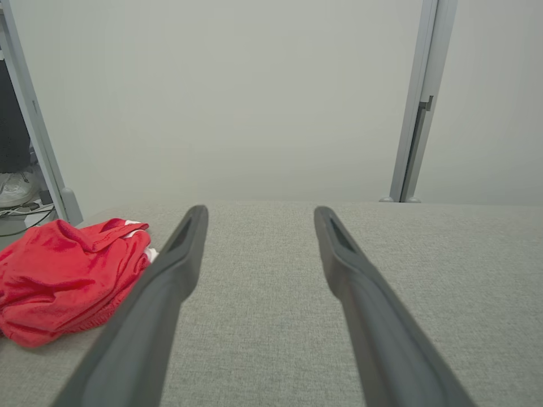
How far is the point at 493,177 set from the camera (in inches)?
27.61

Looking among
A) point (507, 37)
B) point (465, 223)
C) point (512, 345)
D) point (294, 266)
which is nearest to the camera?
point (512, 345)

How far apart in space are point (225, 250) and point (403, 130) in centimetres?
55.7

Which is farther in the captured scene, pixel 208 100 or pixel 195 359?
pixel 208 100

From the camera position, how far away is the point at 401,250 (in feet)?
1.073

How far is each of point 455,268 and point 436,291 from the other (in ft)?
0.165

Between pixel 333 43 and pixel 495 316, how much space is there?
58.3 cm

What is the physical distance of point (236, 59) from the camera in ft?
2.079

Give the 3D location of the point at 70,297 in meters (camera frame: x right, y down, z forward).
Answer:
(-0.160, 0.075, 0.217)

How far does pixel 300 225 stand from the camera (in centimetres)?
39.1

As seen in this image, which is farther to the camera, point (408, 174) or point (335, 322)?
point (408, 174)

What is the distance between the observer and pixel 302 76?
0.637 metres

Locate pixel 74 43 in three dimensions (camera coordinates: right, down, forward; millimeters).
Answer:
(-486, -396, 650)

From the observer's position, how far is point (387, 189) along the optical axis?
2.435ft

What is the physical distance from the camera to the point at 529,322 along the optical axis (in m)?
0.232

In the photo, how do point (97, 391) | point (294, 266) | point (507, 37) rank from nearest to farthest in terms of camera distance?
point (97, 391) < point (294, 266) < point (507, 37)

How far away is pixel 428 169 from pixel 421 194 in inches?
2.74

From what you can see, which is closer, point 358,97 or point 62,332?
point 62,332

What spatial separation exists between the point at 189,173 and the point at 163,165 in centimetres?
7.7

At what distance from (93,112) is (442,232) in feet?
2.767

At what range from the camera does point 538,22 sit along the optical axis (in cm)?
54.1

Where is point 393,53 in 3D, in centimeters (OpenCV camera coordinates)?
(27.0, -33.0, 59.7)

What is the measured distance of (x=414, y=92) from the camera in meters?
0.630
